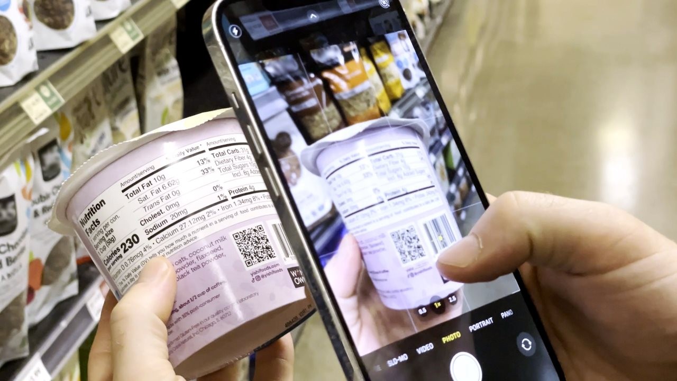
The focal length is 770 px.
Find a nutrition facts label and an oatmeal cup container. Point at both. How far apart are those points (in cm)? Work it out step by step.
Nutrition facts label: at (174, 204), depth ≈ 31.5 cm
Oatmeal cup container: at (195, 233), depth ≈ 31.5 cm
Offset across the image ≈ 1.5 cm
Depth offset = 31.5 − 31.5 = 0.0 cm
Distance = √(offset across the image² + depth offset²) = √(1.5² + 0.0²) = 1.5 cm
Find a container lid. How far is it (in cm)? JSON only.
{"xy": [111, 157], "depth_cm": 31.6}
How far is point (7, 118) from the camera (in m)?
0.396
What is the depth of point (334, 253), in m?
0.320
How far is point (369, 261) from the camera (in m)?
0.333
